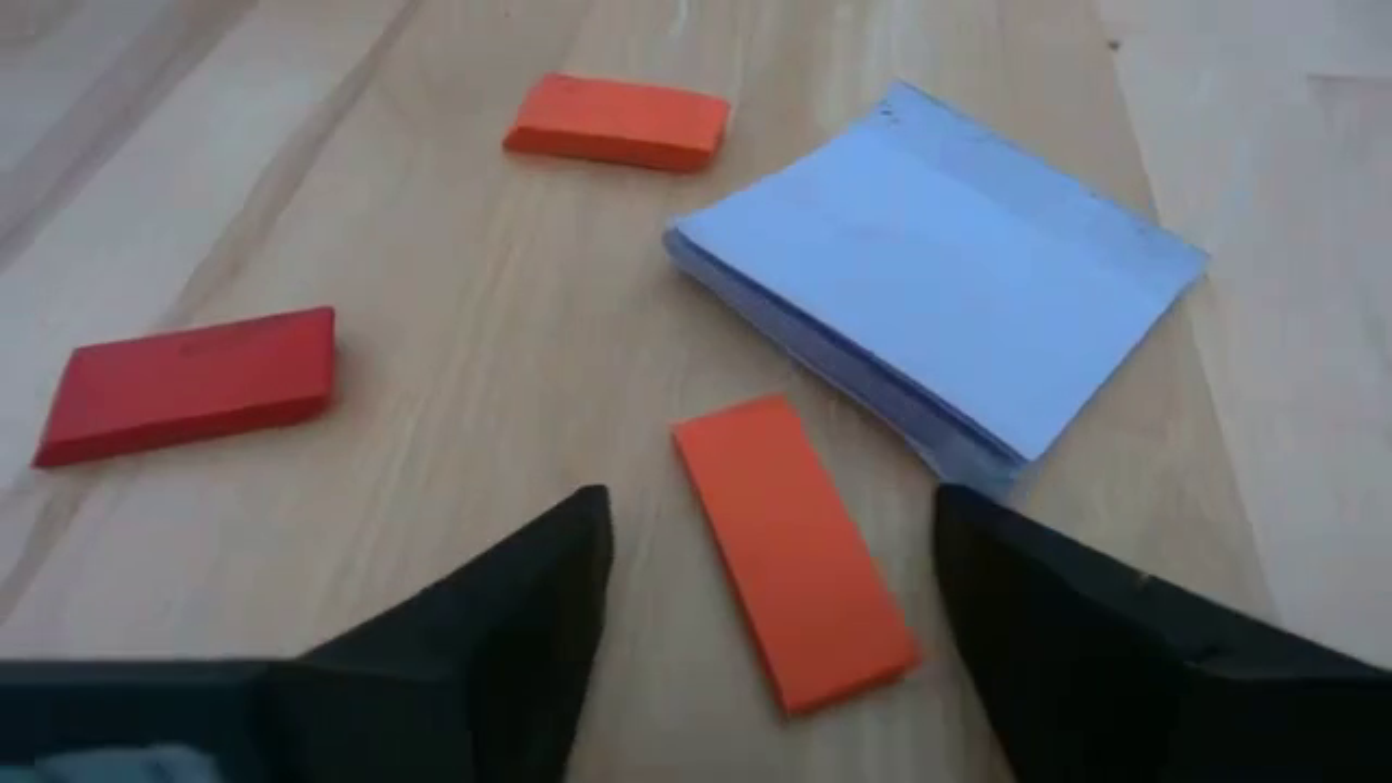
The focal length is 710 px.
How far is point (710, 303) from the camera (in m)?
0.110
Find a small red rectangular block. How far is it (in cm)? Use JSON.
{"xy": [225, 379], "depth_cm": 9.8}
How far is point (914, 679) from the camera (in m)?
0.088
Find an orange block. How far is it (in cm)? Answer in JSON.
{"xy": [834, 638], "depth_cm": 8.4}
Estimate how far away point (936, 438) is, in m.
0.100
